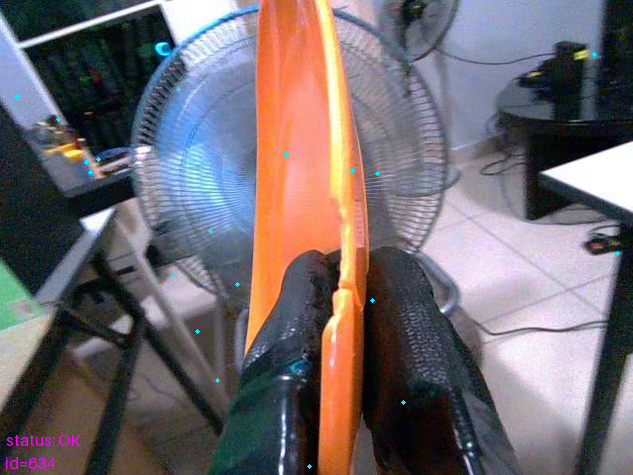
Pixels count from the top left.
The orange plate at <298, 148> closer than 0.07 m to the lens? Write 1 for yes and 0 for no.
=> 0
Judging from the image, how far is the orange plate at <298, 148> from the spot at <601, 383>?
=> Roughly 0.587 m in a straight line.
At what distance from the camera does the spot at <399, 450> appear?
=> 0.060 m.
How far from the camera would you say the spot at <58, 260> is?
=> Depth: 0.597 m.
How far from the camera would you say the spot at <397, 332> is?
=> Roughly 0.065 m from the viewpoint.
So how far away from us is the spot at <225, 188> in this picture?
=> Maybe 0.550 m.
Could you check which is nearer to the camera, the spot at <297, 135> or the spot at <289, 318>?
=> The spot at <289, 318> is closer to the camera.
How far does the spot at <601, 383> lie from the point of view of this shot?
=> Its depth is about 0.538 m.
